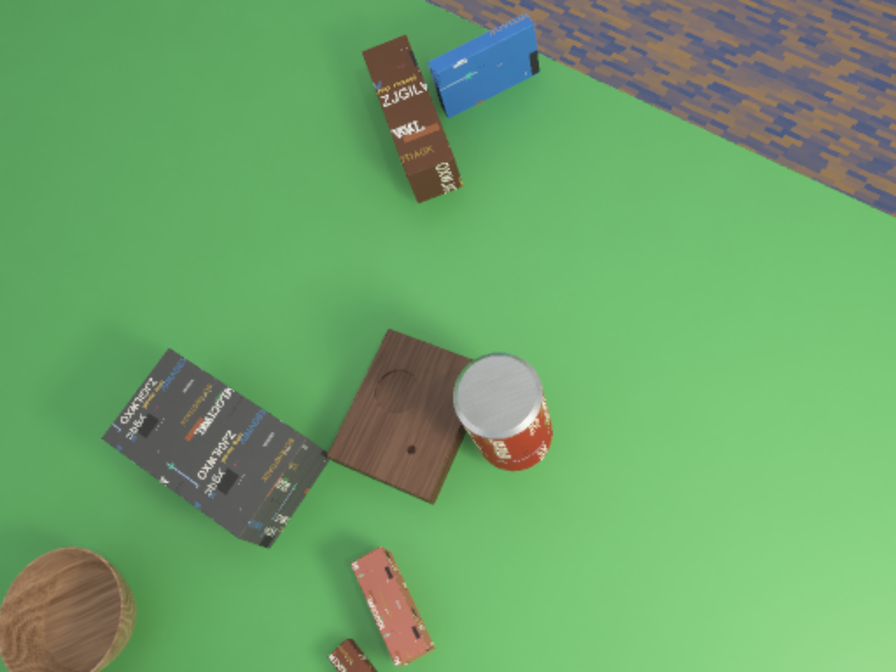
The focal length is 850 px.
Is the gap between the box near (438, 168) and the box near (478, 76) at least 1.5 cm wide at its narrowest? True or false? false
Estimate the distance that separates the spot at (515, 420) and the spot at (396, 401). 15.9 cm
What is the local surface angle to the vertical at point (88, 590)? 90 degrees
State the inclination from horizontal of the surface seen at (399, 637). 0 degrees
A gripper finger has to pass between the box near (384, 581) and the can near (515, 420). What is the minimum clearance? 11.1 cm
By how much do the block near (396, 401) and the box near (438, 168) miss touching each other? 14.0 cm
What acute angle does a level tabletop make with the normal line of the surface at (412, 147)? 90 degrees
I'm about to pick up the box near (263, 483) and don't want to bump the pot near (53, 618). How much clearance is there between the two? 7.8 cm
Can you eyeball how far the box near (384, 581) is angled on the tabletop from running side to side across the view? 63 degrees
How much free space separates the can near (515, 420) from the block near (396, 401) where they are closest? 0.7 cm
